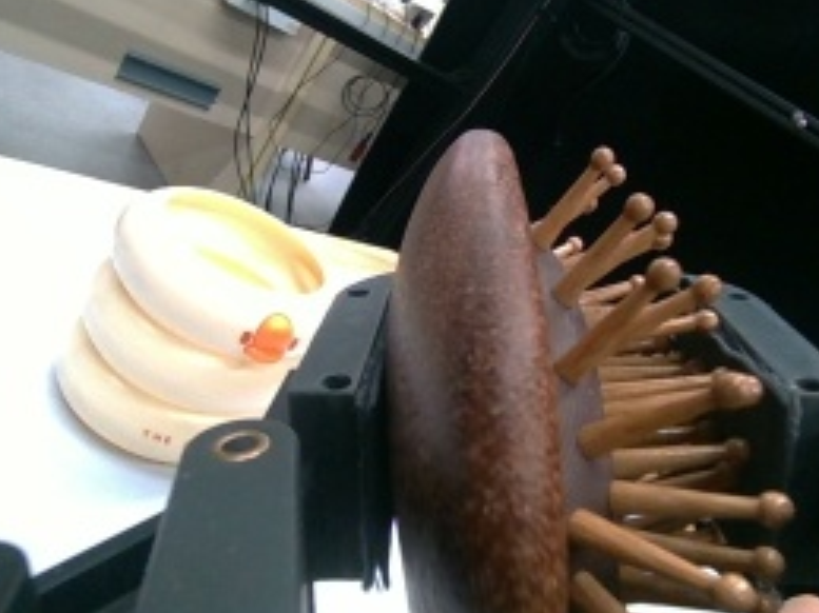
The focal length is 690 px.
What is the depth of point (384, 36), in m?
1.677
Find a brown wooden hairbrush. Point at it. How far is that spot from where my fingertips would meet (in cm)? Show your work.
Where the fingertips would meet: at (528, 336), depth ≈ 11.4 cm
Brown wooden hairbrush: at (599, 541), depth ≈ 7.8 cm
Forward = object depth − fingertip depth = 7.8 − 11.4 = -3.6 cm
Right of the fingertips ≈ 0.5 cm
Down from the fingertips ≈ 2.1 cm
Distance = √(forward² + right² + down²) = √((-3.6)² + 0.5² + 2.1²) = 4.2 cm
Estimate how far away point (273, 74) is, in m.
1.596
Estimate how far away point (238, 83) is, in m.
1.568
